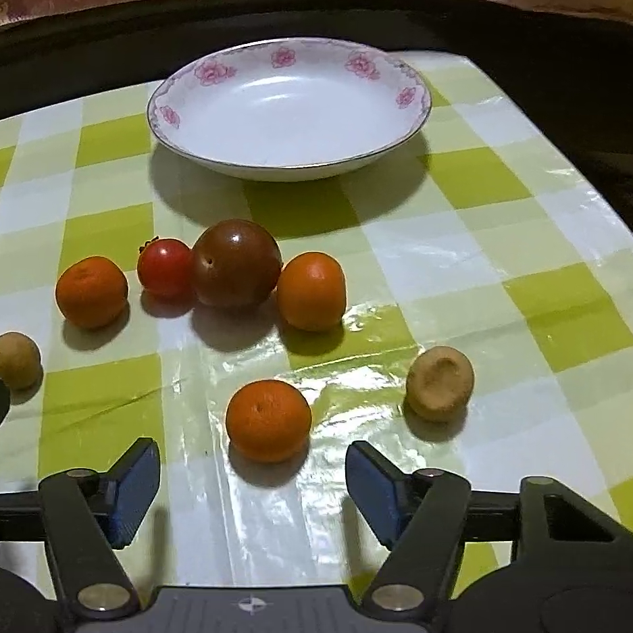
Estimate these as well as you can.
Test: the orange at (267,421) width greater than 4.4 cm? no
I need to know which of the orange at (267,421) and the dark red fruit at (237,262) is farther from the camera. dark red fruit
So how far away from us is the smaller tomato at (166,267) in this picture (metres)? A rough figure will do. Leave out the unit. 0.23
